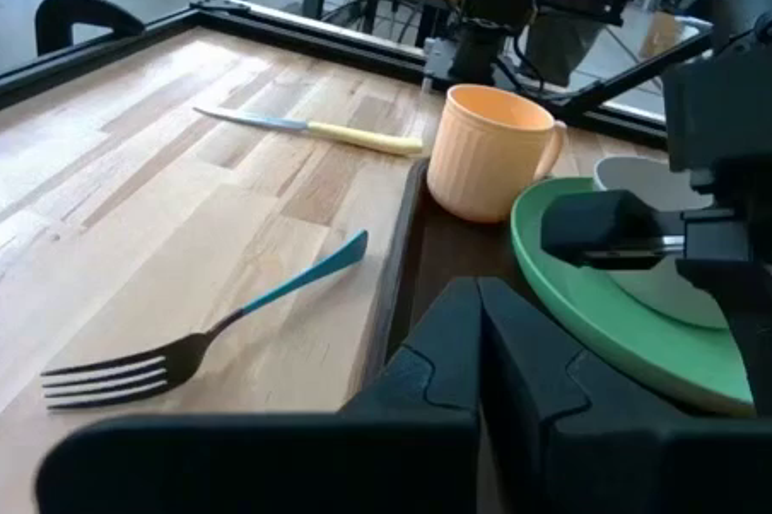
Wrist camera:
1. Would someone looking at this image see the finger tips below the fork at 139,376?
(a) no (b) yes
a
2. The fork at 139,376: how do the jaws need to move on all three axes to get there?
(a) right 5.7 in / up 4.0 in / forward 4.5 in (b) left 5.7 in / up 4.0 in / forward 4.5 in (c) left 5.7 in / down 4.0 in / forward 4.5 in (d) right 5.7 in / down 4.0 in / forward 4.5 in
c
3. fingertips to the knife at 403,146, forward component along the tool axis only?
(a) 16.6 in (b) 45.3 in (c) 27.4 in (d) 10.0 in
a
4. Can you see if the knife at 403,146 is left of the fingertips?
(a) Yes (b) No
a
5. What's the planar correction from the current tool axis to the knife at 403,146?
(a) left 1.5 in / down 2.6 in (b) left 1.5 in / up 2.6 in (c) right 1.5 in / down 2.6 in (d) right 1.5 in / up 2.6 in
a
